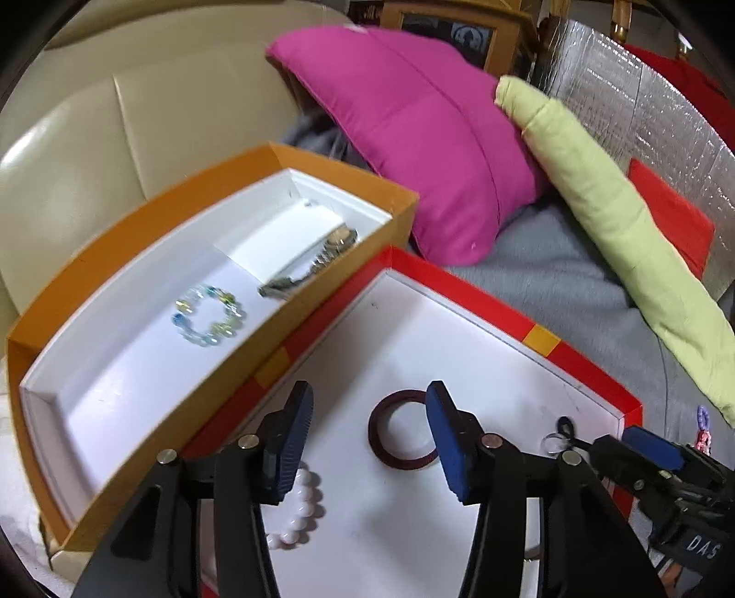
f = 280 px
Input: Point to the orange box.
Output: (138, 216)
Input: How far is the surface at (396, 129) from me, looking through this camera? No need to be exact.
Output: 0.23 meters
Input: Where in the image can you see the red-rimmed white tray?
Output: (584, 368)
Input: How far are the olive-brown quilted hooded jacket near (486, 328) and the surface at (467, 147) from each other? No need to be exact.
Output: I can't see the olive-brown quilted hooded jacket here.
Input: camera to the magenta cushion near (427, 138) distance pls
No need to be exact.
Output: 0.23 meters
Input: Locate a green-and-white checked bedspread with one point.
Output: This photo doesn't show any green-and-white checked bedspread.
